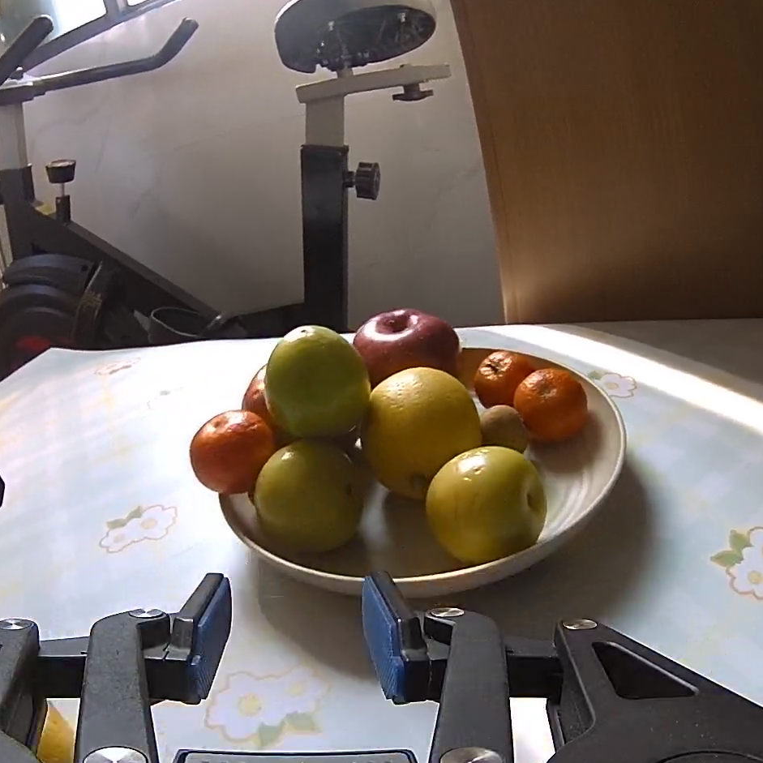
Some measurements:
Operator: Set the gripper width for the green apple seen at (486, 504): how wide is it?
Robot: 1.8 inches
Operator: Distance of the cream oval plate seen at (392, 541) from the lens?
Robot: 10.3 inches
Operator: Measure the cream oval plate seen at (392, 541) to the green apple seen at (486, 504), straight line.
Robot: 2.3 inches
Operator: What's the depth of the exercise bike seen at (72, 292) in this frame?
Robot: 40.2 inches
